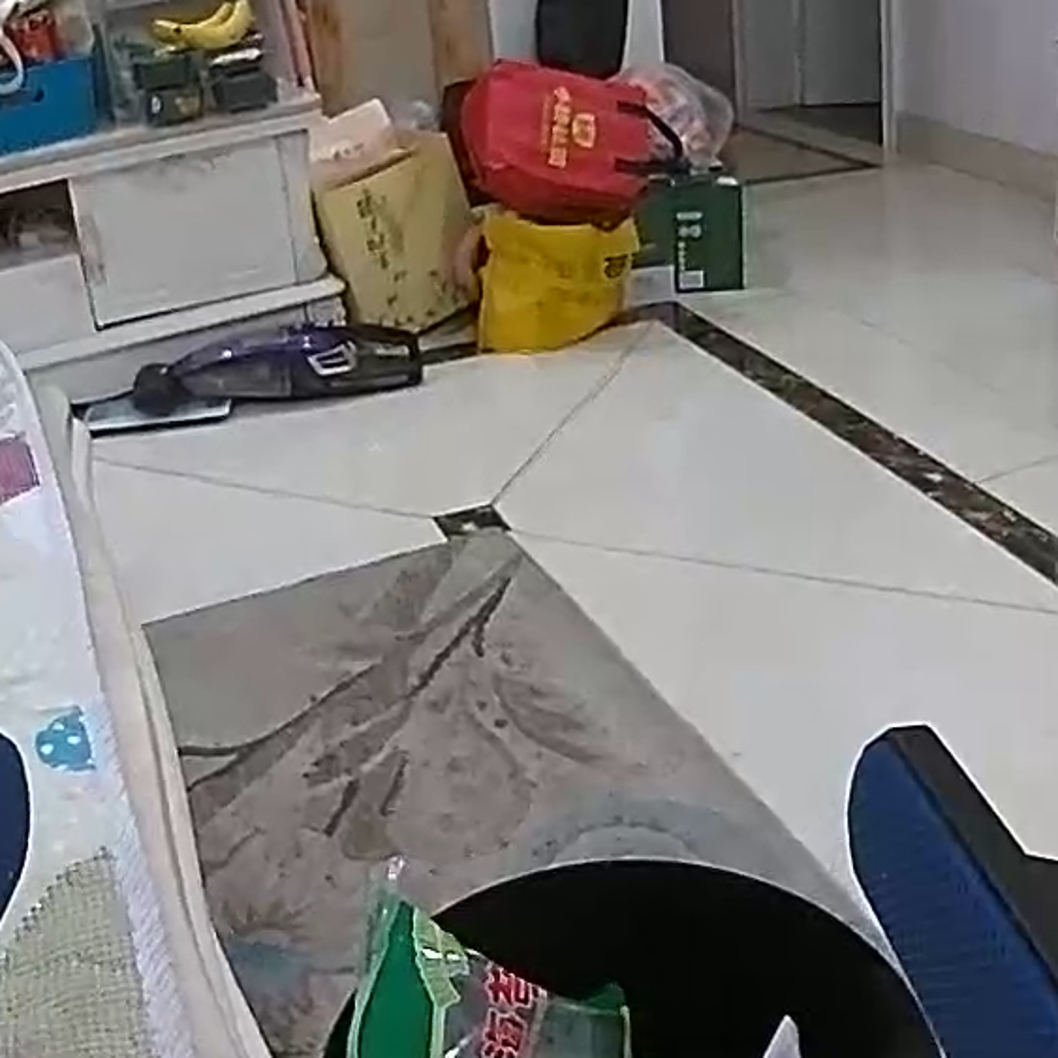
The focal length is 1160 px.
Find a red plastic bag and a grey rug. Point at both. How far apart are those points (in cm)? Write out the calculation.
Red plastic bag: at (553, 145), depth ≈ 189.6 cm
Grey rug: at (427, 705), depth ≈ 118.2 cm
Gap in the image plane ≈ 79.4 cm
Depth gap = 189.6 − 118.2 = 71.4 cm
Distance = √(gap in the image plane² + depth gap²) = √(79.4² + 71.4²) = 106.8 cm
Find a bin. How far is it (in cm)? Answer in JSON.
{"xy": [709, 959], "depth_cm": 40.2}
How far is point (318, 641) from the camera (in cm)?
130.3
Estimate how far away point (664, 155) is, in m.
1.99
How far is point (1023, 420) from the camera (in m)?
1.63
